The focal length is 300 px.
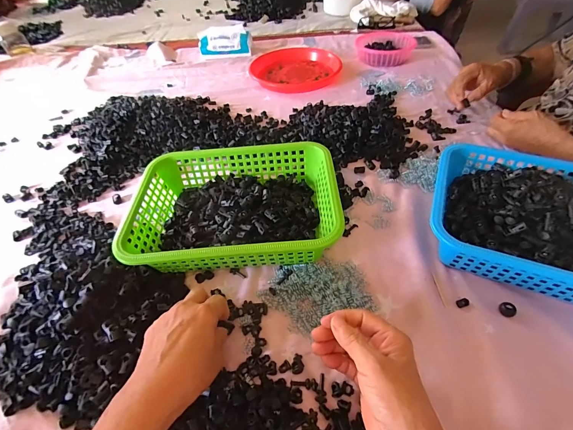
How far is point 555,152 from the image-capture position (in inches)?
20.84

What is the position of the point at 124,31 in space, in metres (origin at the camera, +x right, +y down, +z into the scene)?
(-0.651, -0.743, 1.213)

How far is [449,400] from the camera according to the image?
0.322 meters

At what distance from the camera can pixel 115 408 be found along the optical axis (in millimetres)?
242

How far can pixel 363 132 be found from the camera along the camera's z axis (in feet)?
1.961

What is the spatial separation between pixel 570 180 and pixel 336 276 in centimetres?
38.3

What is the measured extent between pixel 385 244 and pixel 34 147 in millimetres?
783

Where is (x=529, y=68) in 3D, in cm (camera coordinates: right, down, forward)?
(53.6, -32.3, 65.7)

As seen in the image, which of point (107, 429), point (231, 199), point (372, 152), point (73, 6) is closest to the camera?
point (107, 429)

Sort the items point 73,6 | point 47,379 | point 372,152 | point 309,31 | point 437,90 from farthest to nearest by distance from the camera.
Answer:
point 73,6
point 309,31
point 437,90
point 372,152
point 47,379

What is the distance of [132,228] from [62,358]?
0.166m

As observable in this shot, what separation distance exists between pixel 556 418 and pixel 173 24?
151.1 centimetres

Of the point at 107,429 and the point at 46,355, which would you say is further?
the point at 46,355

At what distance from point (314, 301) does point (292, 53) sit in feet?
2.632

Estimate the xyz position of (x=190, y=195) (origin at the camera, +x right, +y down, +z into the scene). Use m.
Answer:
(-0.166, -0.034, 0.525)

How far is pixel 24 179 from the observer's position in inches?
24.08

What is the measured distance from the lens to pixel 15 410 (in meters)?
0.324

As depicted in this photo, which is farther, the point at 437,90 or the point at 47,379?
the point at 437,90

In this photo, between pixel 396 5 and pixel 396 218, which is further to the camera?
pixel 396 5

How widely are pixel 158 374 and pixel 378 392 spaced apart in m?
0.181

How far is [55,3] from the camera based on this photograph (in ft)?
4.886

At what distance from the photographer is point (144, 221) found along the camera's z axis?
17.58 inches

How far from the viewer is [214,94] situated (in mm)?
809
